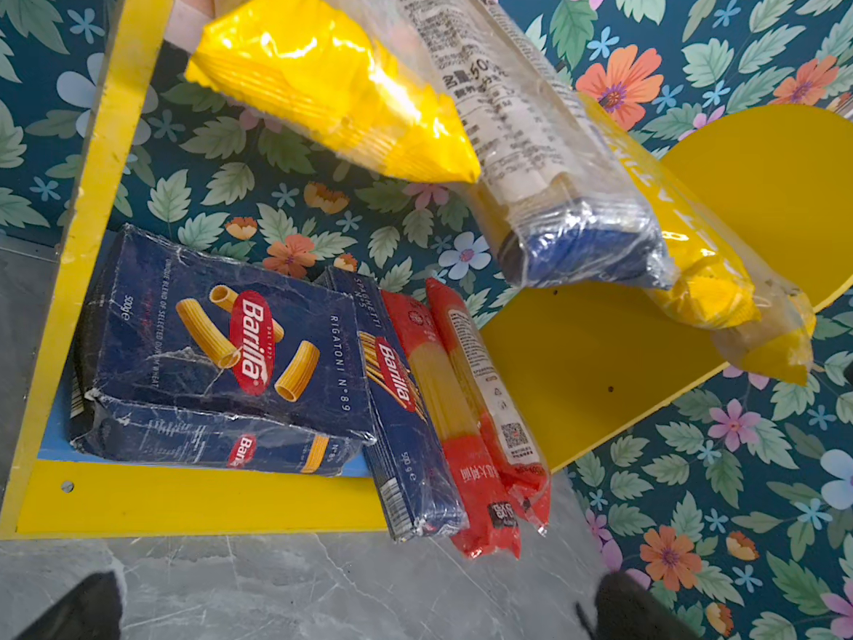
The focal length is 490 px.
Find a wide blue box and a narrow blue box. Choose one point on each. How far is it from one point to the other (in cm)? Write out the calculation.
Wide blue box: pixel (220, 350), depth ≈ 34.1 cm
Narrow blue box: pixel (402, 426), depth ≈ 42.9 cm
Gap across the image ≈ 15.0 cm
Depth gap = 42.9 - 34.1 = 8.8 cm
Straight-line distance = √(gap across the image² + depth gap²) = √(15.0² + 8.8²) = 17.4 cm
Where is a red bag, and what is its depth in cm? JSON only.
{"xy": [511, 440], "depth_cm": 49.9}
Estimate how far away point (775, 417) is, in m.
0.691
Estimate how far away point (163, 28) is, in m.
0.147
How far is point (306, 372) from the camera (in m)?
0.377
